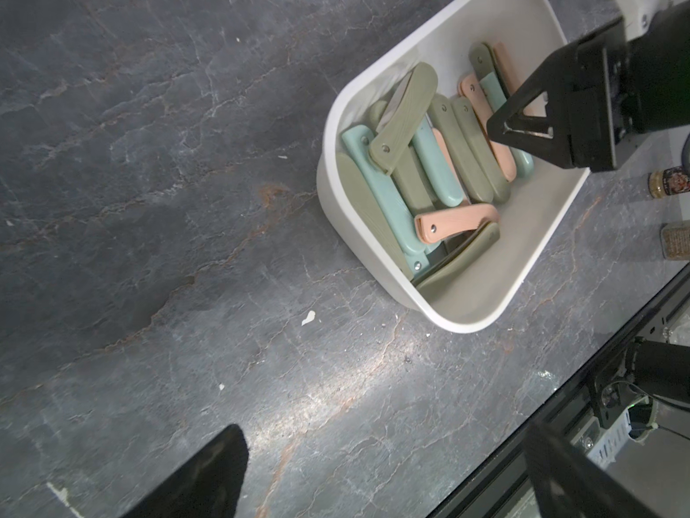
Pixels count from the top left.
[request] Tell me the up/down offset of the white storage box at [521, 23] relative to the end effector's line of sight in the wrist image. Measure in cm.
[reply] 14.8 up
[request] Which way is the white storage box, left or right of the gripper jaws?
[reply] right
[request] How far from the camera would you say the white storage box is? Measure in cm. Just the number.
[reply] 24.8
